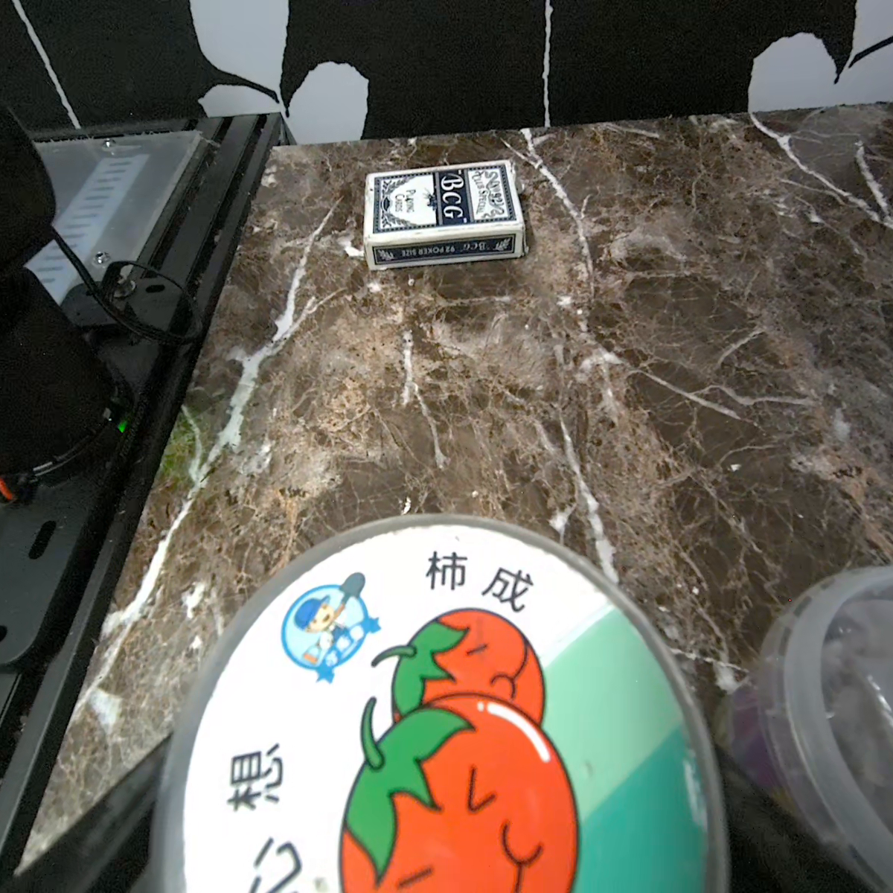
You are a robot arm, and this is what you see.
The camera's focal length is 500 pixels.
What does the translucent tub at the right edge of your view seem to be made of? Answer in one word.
Plastic
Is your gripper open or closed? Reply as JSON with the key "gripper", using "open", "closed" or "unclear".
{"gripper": "open"}
Let me know the depth of the playing-card box @ column 443, row 213. (in cm) No need to be exact.
28 cm
From the image, estimate how long the playing-card box @ column 443, row 213 really is. (in cm) No need to be exact.
9 cm
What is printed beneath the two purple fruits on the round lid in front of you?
The two cartoon fruits on the lid are red-orange, not purple, and the area beneath them is out of view.
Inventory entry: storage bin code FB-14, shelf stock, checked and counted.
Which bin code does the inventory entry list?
Bin code FB-14
